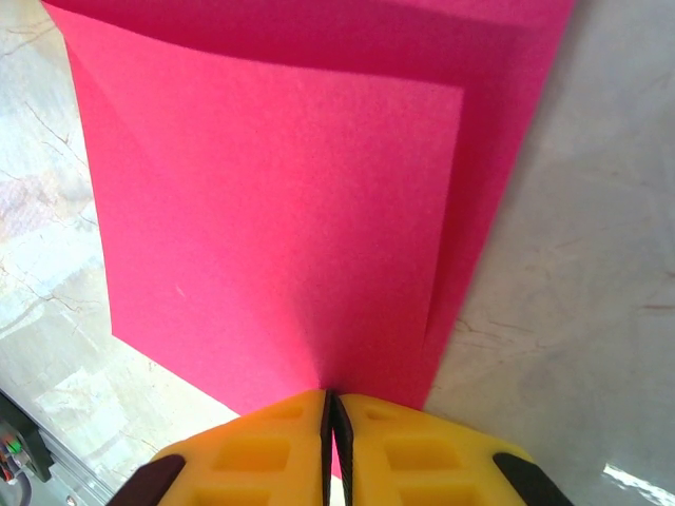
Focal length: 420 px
which is nearer, the point at (262, 455) or the point at (151, 391)
The point at (262, 455)
How far is the point at (222, 240) from where the picture was taken?
8.8 centimeters
How much distance separates the camera from the point at (585, 396)?
6.0 centimeters
